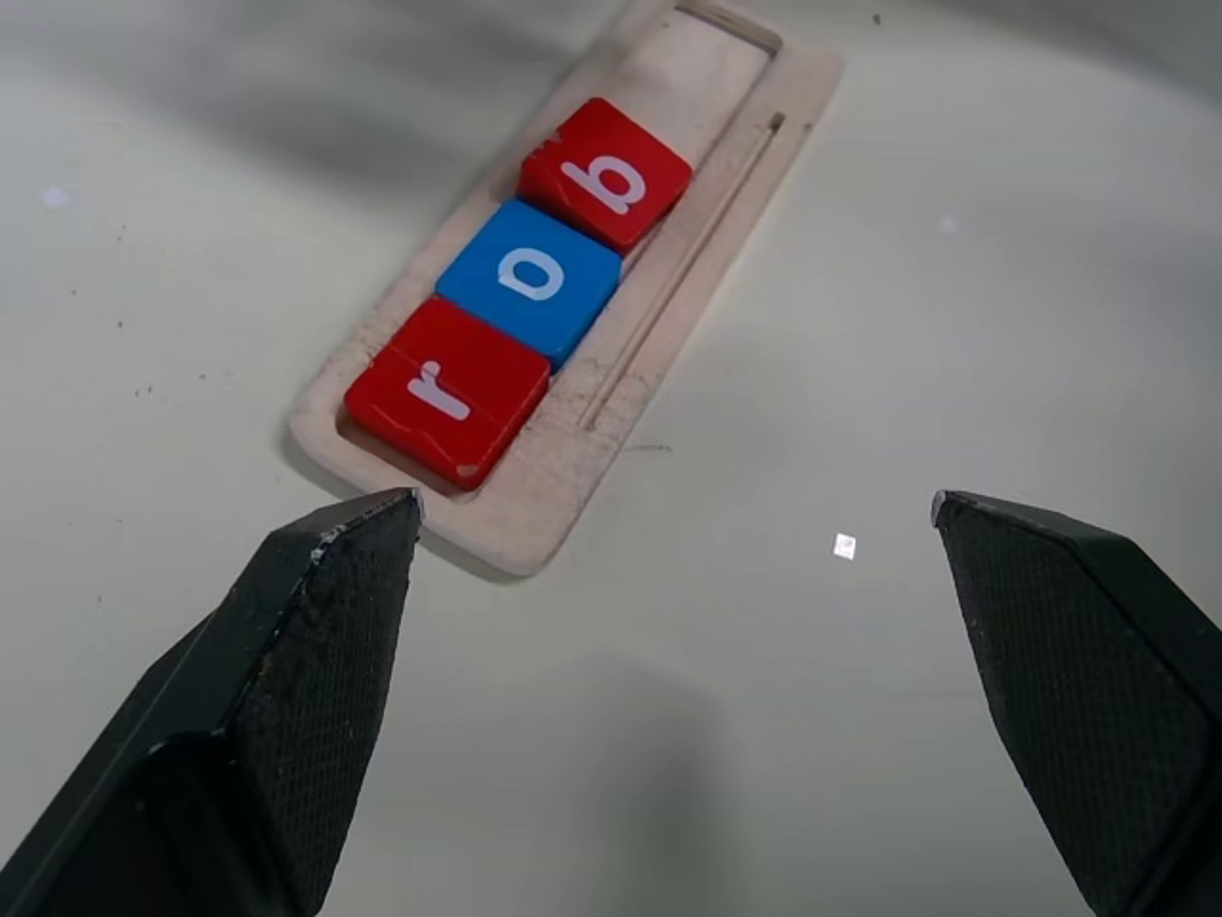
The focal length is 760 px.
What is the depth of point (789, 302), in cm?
17.7
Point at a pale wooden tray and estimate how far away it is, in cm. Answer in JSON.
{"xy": [707, 77], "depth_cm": 19.9}
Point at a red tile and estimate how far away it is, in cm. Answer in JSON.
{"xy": [451, 390], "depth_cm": 15.2}
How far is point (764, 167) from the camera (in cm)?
19.0
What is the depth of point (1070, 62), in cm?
21.9
